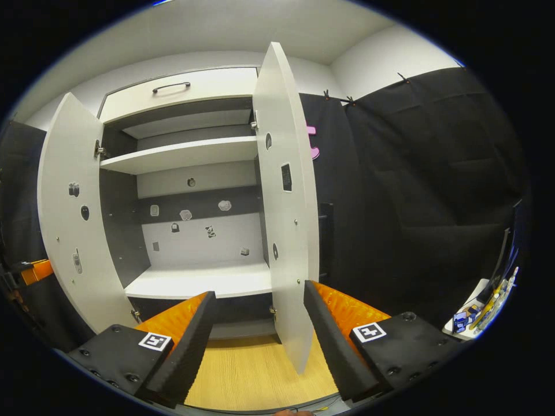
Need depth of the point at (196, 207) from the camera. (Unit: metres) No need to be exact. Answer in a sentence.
The depth of the point at (196, 207) is 0.72 metres.

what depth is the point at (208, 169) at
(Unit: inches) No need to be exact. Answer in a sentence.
The point at (208, 169) lies at roughly 29 inches from the camera.

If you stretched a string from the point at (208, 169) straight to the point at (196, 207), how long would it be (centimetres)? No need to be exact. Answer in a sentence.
The point at (208, 169) and the point at (196, 207) sit about 19 centimetres from each other.

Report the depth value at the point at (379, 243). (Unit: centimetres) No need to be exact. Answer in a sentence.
The point at (379, 243) is at a depth of 107 centimetres.

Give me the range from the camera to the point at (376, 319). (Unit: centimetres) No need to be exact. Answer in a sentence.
Looking through the camera, the point at (376, 319) is about 8 centimetres away.

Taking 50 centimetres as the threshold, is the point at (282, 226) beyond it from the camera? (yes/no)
No

